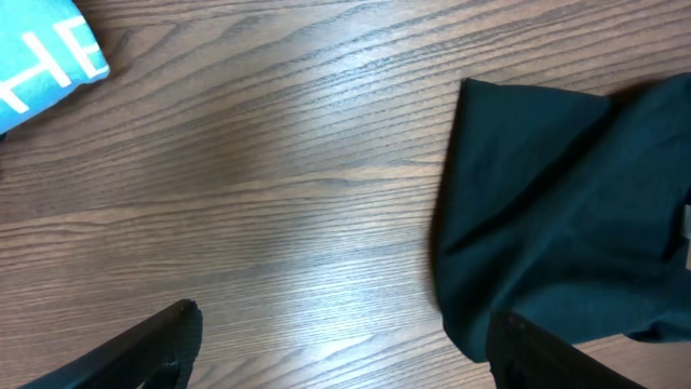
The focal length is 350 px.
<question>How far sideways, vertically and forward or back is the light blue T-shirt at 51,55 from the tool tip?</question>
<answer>Move the gripper 15.5 cm to the left, 5.8 cm up and 12.5 cm forward.</answer>
